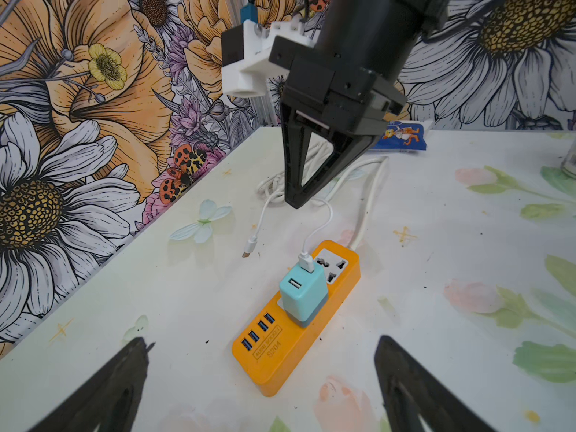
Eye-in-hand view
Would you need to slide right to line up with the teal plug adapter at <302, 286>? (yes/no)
yes
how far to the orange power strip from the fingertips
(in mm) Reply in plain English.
Measured from the fingertips, the orange power strip is 154 millimeters away.
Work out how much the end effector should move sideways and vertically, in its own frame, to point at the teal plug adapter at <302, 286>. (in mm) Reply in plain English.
The alignment correction needed for the teal plug adapter at <302, 286> in the end effector's frame is 33 millimeters to the right and 64 millimeters down.
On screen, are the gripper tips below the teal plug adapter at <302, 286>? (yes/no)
Yes.
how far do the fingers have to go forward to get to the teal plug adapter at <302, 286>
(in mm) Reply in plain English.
Along where the gripper points, the separation between its tips and the teal plug adapter at <302, 286> is 104 millimeters.
